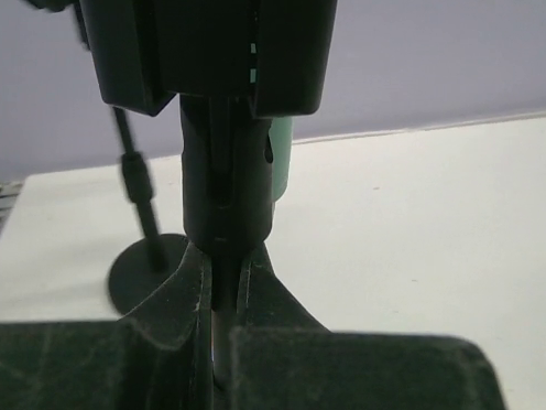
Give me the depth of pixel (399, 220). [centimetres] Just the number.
50.6

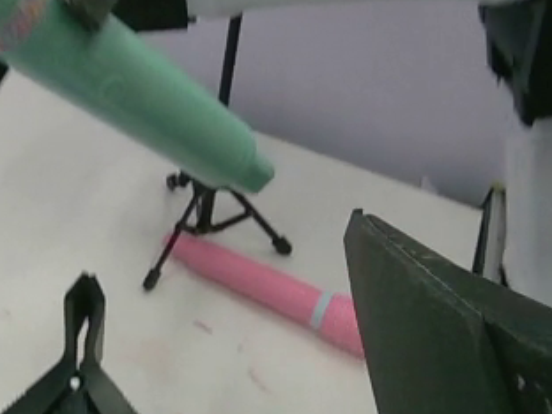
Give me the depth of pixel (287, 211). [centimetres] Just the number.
79.5

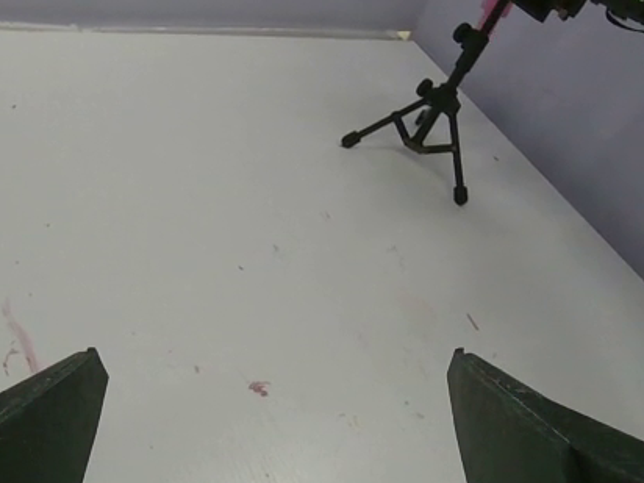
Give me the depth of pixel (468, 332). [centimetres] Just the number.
59.5

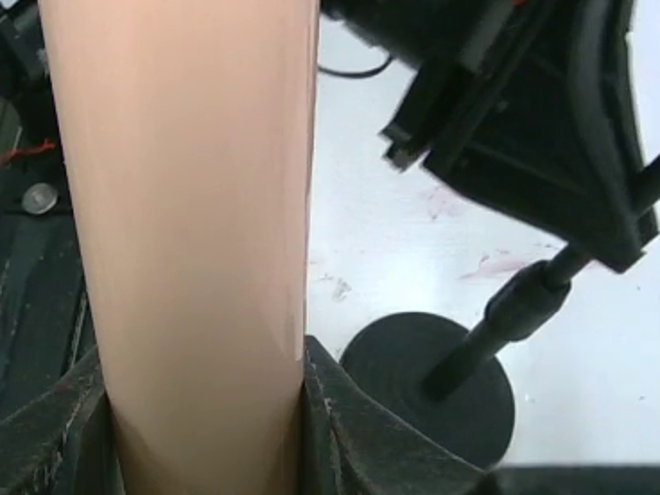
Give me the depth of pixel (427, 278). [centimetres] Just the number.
50.1

